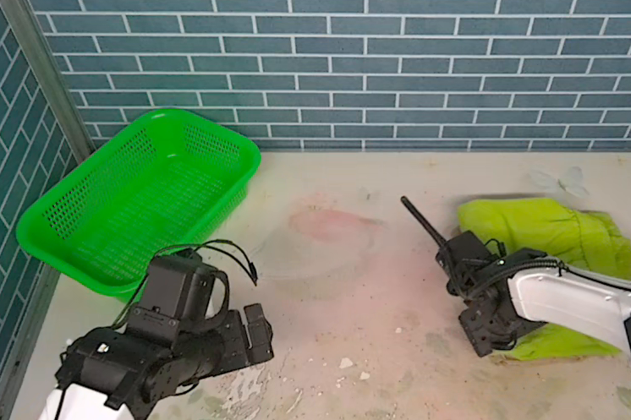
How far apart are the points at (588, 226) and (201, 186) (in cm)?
70.9
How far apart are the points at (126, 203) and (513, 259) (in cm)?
75.9
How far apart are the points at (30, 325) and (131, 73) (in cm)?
47.7
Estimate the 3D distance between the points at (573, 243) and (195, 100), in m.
0.739
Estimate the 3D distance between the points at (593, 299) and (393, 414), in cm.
41.4
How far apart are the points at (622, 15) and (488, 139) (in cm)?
34.1
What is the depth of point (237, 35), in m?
1.084
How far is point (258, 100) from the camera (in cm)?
119.3
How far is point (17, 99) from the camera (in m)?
1.054
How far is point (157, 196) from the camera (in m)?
1.180
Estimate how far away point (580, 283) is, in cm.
62.9
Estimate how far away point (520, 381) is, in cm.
93.8
